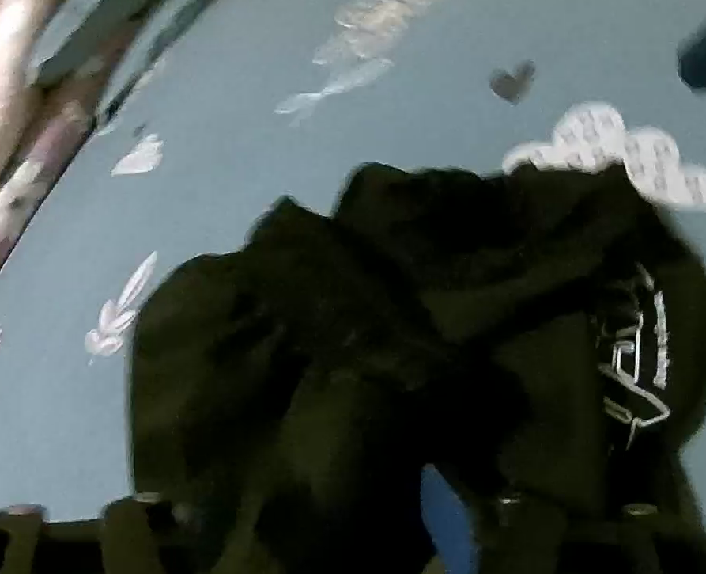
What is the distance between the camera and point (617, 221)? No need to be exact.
8 in
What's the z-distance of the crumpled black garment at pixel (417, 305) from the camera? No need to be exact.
9 in
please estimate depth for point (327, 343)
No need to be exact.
8 in
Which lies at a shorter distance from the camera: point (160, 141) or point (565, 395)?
point (565, 395)
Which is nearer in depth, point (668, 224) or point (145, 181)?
point (668, 224)
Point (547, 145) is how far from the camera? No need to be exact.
14 in
